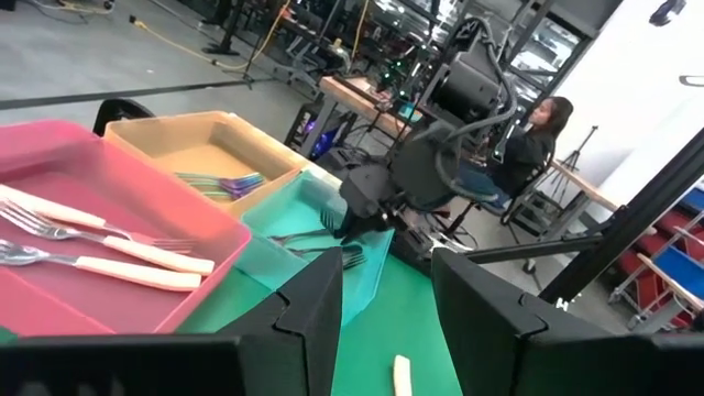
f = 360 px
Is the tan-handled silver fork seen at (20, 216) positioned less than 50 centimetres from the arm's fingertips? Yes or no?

Yes

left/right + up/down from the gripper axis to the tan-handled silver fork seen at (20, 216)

33.1 centimetres to the left, 7.3 centimetres down

